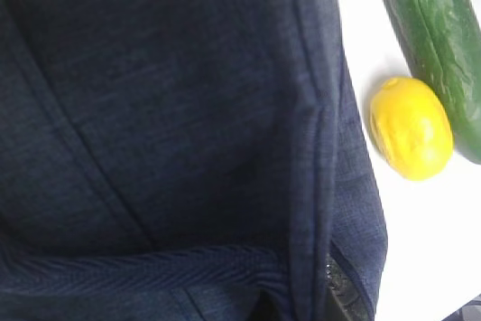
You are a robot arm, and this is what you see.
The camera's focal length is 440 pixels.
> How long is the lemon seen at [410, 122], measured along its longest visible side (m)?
about 0.071 m
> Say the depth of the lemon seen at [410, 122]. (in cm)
about 29.0 cm
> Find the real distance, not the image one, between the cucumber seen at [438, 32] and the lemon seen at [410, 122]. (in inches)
about 2.3 in
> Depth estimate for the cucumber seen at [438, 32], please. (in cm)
about 28.4 cm
